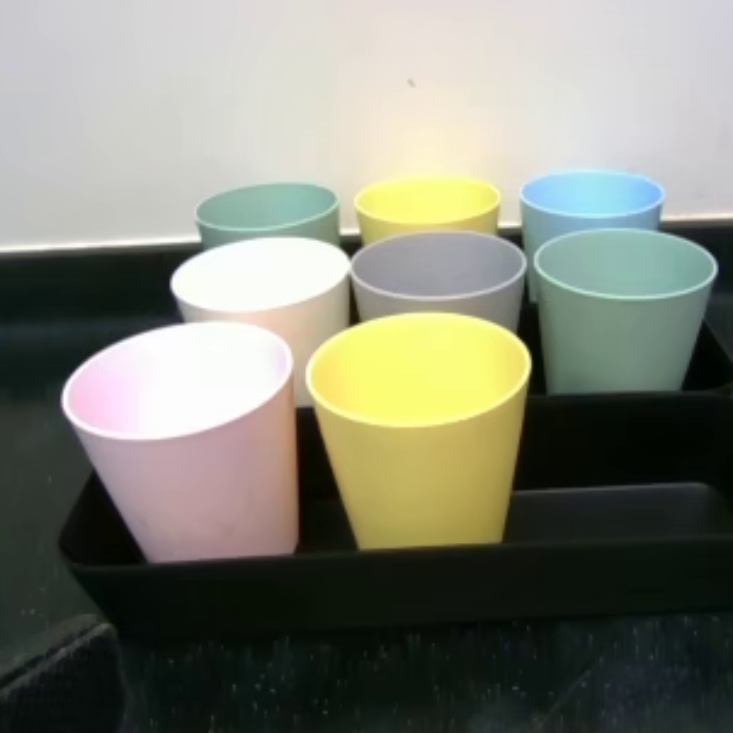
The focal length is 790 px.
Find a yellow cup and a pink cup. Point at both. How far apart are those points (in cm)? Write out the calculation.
Yellow cup: at (418, 374), depth: about 30.2 cm
Pink cup: at (175, 401), depth: about 30.0 cm
Difference across the image: about 9.3 cm
Depth difference = 30.2 - 30.0 = 0.2 cm
Straight-line distance = sqrt(difference across the image^2 + depth difference^2) = sqrt(9.3^2 + 0.2^2) = 9.3 cm
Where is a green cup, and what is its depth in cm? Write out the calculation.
Pixel: (624, 350)
Edges: (542, 310), (702, 310)
Apparent size = 702 - 542 = 160 px
True size: about 6.8 cm
Depth = focal length * true size / apparent size = 790 * 6.8 / 160 = 33.6 cm
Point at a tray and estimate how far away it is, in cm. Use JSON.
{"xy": [661, 508], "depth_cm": 33.9}
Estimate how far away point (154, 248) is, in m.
0.50
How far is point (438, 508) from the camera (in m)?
0.27
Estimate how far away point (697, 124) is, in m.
0.47
